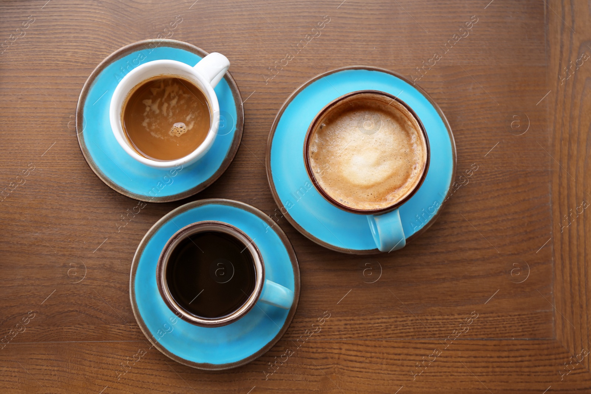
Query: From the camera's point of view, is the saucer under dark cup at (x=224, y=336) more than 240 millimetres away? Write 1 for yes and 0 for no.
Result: 1
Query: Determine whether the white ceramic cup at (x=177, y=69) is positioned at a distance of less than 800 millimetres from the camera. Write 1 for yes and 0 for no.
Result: 1
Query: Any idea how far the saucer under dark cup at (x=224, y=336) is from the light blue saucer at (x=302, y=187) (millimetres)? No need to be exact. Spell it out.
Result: one hundred thirty-eight millimetres
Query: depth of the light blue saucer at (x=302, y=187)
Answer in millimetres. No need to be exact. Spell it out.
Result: three hundred ninety-six millimetres
